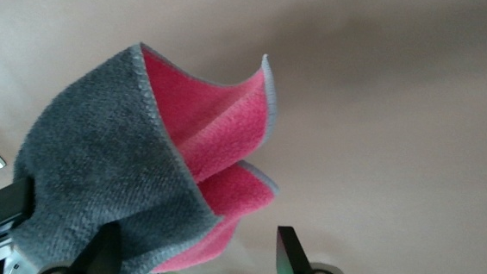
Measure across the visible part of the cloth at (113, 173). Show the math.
Real size ≈ 13.8 cm
Edge pixels: (15, 169), (270, 180)
Size in pixels = √((270 − 15)² + (180 − 169)²) = 255 px
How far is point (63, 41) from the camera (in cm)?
55.1
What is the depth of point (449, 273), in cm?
50.5
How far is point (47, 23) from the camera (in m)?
0.543
